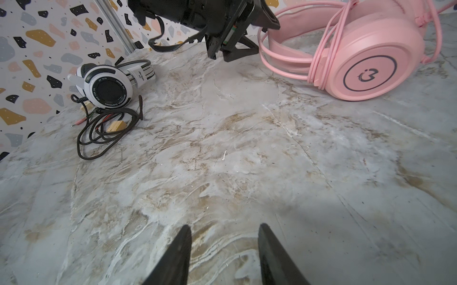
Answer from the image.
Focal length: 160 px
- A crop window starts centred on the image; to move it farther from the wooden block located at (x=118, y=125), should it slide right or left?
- right
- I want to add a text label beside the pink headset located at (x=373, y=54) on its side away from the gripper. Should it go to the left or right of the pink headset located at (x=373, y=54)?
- right
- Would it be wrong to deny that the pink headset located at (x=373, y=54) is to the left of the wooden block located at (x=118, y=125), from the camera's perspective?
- no
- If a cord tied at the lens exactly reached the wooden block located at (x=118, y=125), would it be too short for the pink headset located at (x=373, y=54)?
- no
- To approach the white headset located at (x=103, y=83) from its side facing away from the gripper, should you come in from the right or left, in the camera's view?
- left
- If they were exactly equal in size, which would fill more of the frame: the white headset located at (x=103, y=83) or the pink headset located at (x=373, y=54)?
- the pink headset
